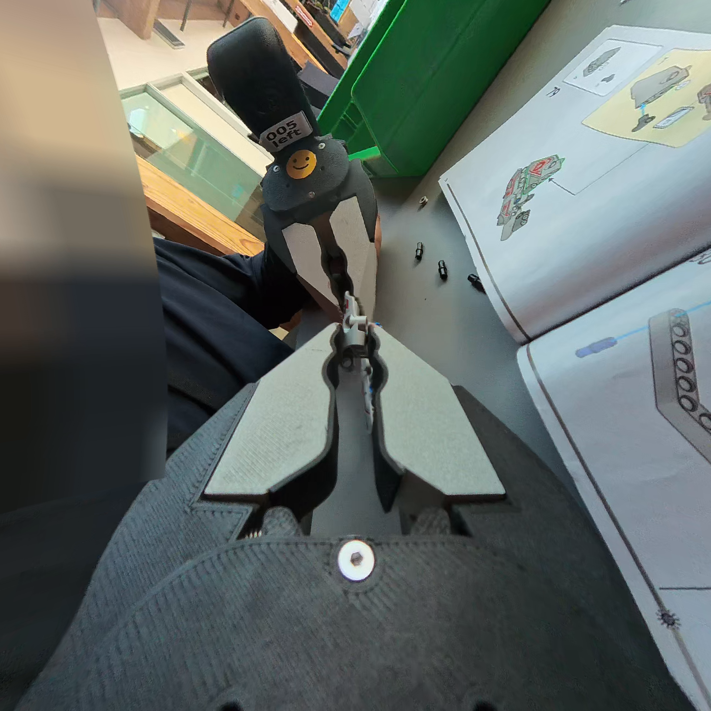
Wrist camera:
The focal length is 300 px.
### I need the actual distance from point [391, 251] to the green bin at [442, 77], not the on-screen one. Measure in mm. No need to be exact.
approx. 156 mm

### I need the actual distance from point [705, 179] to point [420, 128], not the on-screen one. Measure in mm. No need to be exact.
approx. 246 mm

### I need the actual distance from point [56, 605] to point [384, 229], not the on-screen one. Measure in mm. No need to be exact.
approx. 398 mm

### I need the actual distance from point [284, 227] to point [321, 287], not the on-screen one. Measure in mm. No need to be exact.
approx. 62 mm

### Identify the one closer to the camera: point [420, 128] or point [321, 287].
point [321, 287]

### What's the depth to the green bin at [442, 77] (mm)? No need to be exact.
approx. 267 mm

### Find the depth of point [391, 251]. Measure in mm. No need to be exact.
approx. 292 mm

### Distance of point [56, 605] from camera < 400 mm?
yes

